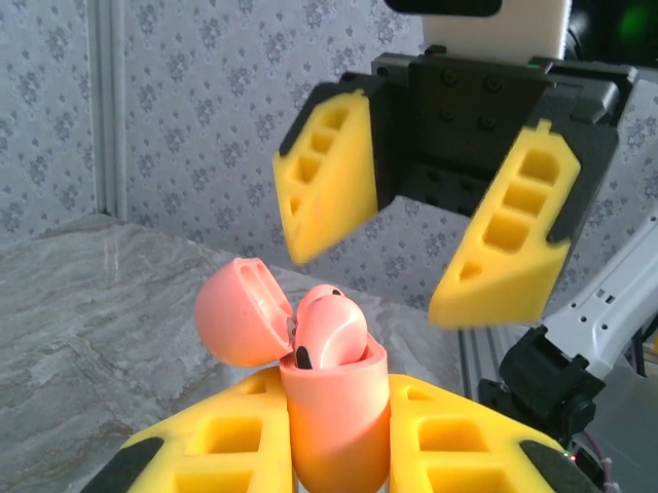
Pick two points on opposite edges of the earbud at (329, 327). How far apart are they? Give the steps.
Actual span ≈ 1.4 cm
Opposite edges: (297, 327), (366, 327)
Span in the image = 366 - 297 = 69 px
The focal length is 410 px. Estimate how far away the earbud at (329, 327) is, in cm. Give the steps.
Distance from the camera = focal length · actual span / span in the image = 410 · 1.4 / 69 = 8.3 cm
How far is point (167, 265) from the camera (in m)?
0.67
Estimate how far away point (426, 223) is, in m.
0.72
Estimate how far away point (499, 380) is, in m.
0.58
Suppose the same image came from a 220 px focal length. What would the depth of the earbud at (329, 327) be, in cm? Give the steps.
Distance from the camera = focal length · actual span / span in the image = 220 · 1.4 / 69 = 4.5 cm
